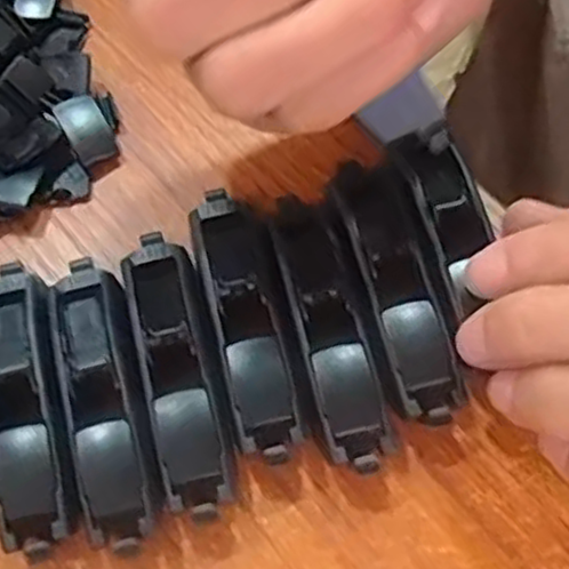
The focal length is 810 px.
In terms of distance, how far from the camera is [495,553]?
0.595 ft

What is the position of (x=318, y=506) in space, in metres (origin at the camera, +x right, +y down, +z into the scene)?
(0.008, 0.052, 0.186)

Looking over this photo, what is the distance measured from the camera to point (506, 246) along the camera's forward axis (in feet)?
0.589

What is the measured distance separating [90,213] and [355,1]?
0.103m

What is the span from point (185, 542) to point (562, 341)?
0.308 feet

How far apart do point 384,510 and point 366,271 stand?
56 millimetres

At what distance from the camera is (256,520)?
0.185 meters

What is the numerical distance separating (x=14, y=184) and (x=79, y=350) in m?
0.055

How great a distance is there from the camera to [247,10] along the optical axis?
0.493ft

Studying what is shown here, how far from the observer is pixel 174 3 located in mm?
147

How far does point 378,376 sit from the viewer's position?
0.606ft

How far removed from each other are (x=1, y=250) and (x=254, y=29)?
0.341ft

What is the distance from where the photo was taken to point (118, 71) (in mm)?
246

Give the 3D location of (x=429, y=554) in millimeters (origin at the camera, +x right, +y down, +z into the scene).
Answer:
(32, 61, 181)

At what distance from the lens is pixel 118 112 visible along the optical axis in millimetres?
238

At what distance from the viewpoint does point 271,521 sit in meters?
0.185

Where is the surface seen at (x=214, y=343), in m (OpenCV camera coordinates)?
(-0.016, 0.014, 0.187)
